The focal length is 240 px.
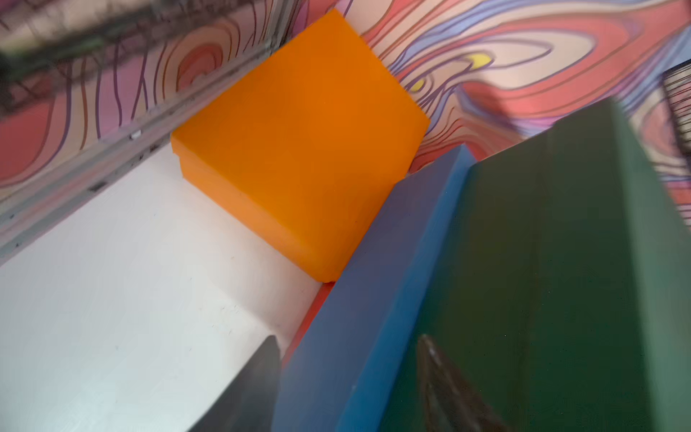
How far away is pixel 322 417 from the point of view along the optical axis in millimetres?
154

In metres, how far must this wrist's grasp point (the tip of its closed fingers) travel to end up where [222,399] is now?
0.046

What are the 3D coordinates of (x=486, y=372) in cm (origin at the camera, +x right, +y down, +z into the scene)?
(7.3, 7.8, 12.5)

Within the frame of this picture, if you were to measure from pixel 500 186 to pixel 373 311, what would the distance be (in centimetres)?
14.7

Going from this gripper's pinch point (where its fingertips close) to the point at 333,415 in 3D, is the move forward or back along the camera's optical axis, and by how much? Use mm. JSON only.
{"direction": "forward", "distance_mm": 53}

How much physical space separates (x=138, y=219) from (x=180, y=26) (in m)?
0.239

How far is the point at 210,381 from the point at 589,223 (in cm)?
39.5

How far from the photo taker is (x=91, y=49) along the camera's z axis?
0.248 meters

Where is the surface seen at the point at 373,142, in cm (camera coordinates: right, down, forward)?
(4.1, -10.0, 37.2)

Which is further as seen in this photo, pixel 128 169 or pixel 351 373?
pixel 128 169

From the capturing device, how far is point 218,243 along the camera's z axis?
34.1 cm

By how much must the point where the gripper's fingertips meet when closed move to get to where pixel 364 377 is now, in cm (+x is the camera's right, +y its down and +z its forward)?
(1.1, 4.9, 6.0)

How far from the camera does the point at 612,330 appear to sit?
9.8 centimetres

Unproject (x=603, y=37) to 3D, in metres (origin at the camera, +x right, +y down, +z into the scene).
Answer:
(0.332, -0.211, 0.311)

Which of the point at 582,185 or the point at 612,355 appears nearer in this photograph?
the point at 612,355

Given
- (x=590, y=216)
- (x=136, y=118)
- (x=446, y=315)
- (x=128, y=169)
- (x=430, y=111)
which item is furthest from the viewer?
(x=430, y=111)

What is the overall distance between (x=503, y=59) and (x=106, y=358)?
63.5 cm

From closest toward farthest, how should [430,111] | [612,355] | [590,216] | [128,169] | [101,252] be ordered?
[612,355] < [590,216] < [101,252] < [128,169] < [430,111]

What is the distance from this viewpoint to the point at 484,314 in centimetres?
14.6

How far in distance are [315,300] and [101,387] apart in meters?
0.251

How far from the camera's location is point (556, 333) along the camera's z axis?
0.112 meters

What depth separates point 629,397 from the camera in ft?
0.276

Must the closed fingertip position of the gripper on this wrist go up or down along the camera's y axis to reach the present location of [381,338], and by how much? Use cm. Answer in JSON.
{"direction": "down", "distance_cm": 3.2}

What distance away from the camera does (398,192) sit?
0.337m

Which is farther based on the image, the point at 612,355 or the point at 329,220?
the point at 329,220

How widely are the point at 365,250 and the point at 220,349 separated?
0.740ft

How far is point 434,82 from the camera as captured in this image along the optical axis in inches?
17.42
